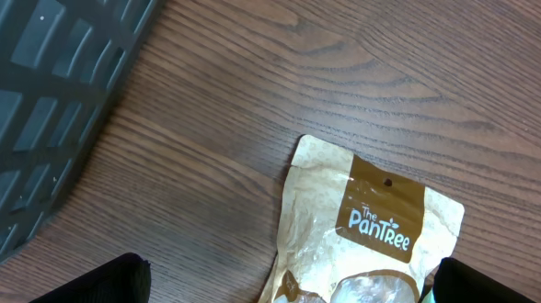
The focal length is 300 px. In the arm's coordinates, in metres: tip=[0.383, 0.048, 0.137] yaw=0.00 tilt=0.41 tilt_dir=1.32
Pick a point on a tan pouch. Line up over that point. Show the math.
Tan pouch: at (370, 226)
Where the gripper would land: (267, 198)
Error right in the picture ≈ 0.074 m
Error up in the picture ≈ -0.016 m
Picture right, in the arm's axes = (cos(yaw), sin(yaw)) = (cos(0.00), sin(0.00)) = (1.000, 0.000)
Picture up, in the arm's axes = (-sin(yaw), cos(yaw)) = (0.000, 1.000)
Move = error right × picture right + error up × picture up = 0.074 × (1.000, 0.000) + (-0.016) × (0.000, 1.000) = (0.074, -0.016) m
Goal = tip + move = (0.383, 0.048) + (0.074, -0.016) = (0.457, 0.032) m
Distance to move = √(0.074² + (-0.016)²) = 0.076 m
Lined up to begin with (within 0.02 m)? 0.076 ≥ 0.02, so no
